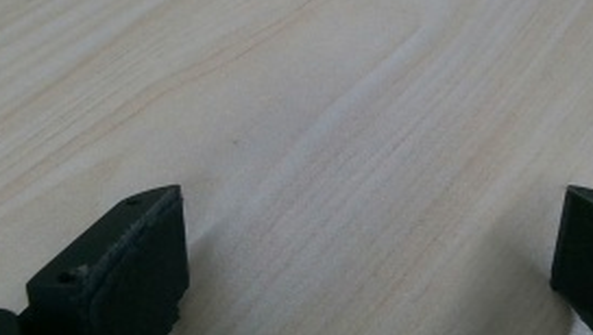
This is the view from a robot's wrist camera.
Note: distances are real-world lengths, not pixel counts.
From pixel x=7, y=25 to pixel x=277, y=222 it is 10 cm.
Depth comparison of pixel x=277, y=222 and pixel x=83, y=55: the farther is pixel x=83, y=55.
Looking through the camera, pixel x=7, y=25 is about 14 cm away.
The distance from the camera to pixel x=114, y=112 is 13 cm.
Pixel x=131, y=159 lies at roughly 12 cm from the camera.
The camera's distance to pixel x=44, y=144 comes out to 12 cm.
